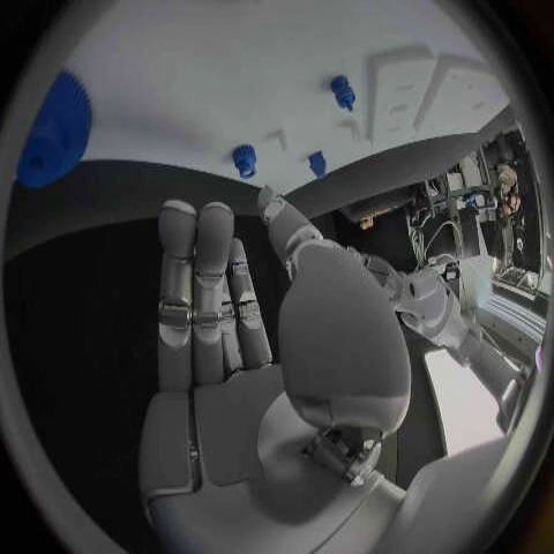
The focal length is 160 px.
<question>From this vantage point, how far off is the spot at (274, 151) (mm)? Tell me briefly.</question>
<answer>Roughly 144 millimeters from the viewpoint.</answer>
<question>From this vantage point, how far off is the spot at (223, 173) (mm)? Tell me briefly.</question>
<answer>Roughly 152 millimeters from the viewpoint.</answer>
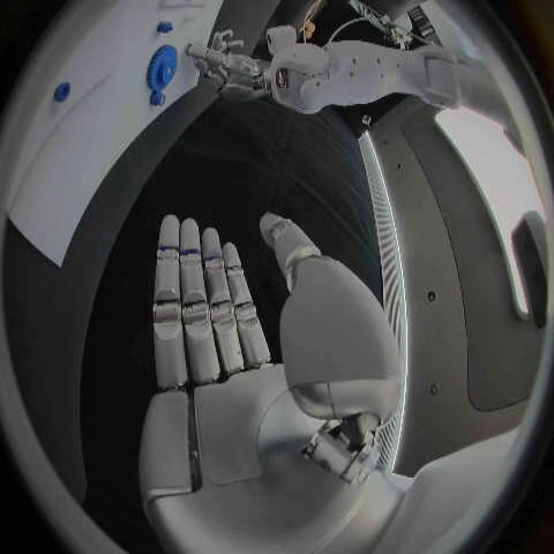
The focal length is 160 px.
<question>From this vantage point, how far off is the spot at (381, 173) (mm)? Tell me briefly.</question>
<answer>Roughly 1731 millimeters from the viewpoint.</answer>
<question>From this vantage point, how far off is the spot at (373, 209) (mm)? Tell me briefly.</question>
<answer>Roughly 1519 millimeters from the viewpoint.</answer>
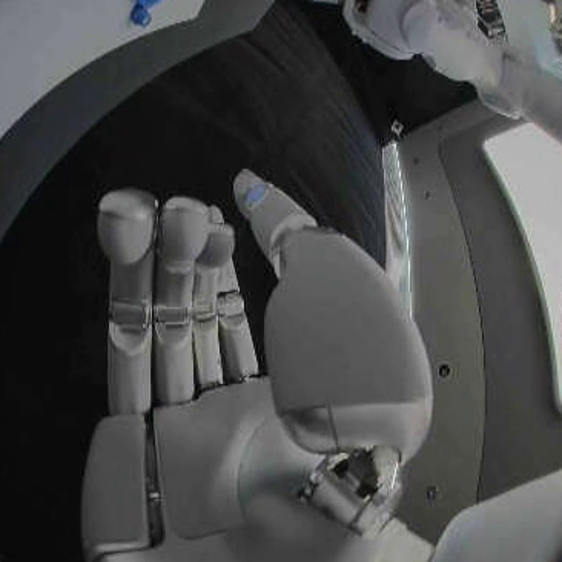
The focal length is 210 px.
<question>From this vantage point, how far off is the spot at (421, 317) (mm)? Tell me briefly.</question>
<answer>Roughly 1522 millimeters from the viewpoint.</answer>
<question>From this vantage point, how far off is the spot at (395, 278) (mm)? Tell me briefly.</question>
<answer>Roughly 1627 millimeters from the viewpoint.</answer>
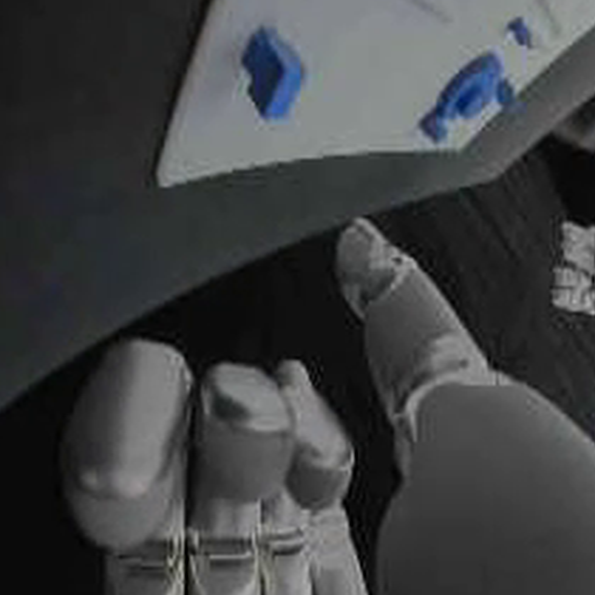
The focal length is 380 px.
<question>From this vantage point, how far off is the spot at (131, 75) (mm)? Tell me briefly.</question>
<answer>Roughly 143 millimeters from the viewpoint.</answer>
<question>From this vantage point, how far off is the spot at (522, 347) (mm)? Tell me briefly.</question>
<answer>Roughly 1206 millimeters from the viewpoint.</answer>
